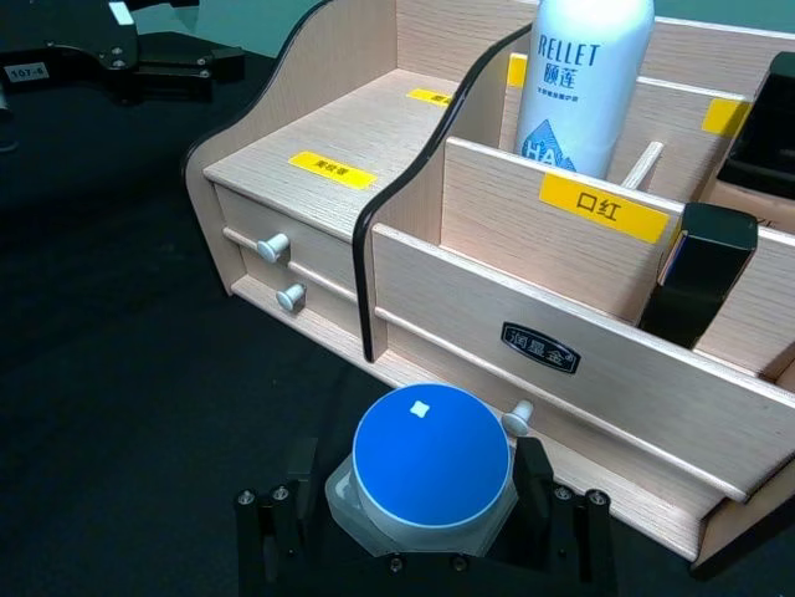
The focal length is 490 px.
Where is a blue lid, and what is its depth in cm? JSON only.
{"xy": [431, 453], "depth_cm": 16.5}
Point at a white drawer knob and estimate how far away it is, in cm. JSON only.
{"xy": [271, 248], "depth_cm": 24.0}
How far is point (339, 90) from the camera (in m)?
0.309
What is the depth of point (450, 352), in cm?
22.2
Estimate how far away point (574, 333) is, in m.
0.166
